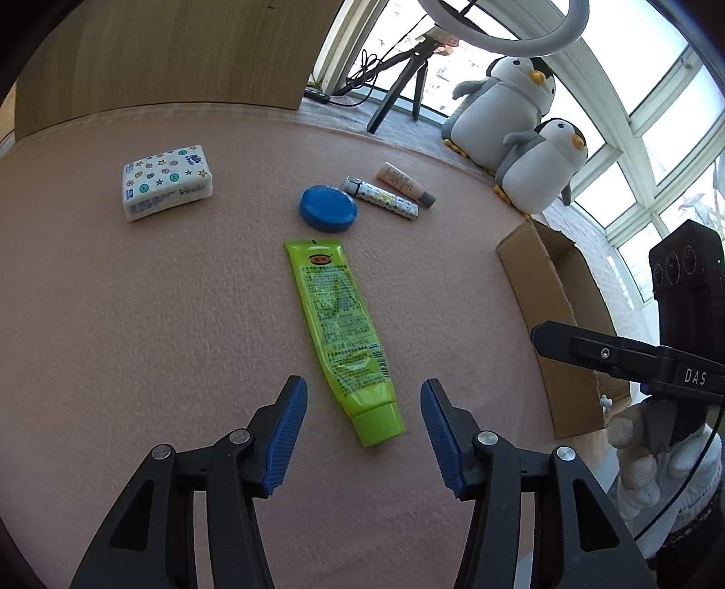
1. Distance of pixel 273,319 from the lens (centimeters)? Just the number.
17.4
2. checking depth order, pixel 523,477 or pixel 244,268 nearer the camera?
pixel 523,477
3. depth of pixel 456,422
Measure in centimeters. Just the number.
8.4
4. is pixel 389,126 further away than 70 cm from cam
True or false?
false
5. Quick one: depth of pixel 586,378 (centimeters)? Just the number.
20.5
